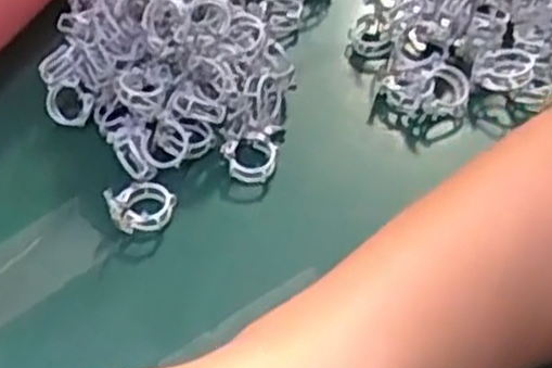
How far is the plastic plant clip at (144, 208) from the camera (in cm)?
40.4
